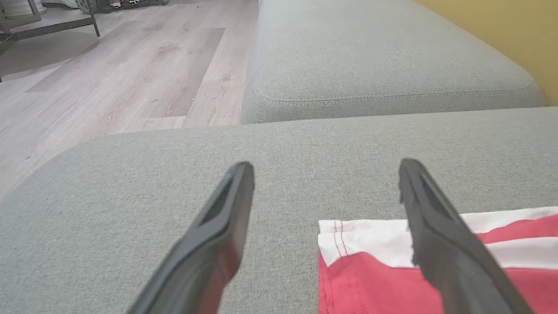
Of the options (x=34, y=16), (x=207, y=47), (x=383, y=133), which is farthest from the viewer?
(x=34, y=16)

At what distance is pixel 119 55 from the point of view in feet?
6.48

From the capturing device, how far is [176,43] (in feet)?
6.87

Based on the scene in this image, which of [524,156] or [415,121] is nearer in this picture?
[524,156]

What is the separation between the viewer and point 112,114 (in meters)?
1.39

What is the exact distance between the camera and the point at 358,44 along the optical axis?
0.74 metres

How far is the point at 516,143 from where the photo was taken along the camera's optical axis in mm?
372

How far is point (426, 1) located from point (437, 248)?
1.36m

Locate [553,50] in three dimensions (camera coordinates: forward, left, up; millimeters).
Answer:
(630, -522, 204)

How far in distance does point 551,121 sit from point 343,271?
1.165 feet

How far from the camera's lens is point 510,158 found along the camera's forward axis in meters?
0.35

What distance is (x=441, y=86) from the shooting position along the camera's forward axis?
2.000ft

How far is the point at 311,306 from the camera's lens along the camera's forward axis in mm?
244

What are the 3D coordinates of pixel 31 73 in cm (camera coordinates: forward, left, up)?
(181.4, 114.7, 39.0)

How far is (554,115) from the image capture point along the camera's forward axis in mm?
434

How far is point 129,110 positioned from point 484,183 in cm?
132.1

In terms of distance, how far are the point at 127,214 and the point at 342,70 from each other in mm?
449

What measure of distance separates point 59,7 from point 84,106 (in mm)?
2224

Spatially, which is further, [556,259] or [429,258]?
[556,259]

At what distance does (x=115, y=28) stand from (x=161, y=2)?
727mm

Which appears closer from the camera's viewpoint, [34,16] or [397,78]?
[397,78]

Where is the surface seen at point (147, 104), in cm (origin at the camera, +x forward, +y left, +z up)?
(143.5, 48.7, 19.8)

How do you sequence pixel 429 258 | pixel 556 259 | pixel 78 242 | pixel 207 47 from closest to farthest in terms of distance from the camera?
pixel 429 258, pixel 556 259, pixel 78 242, pixel 207 47
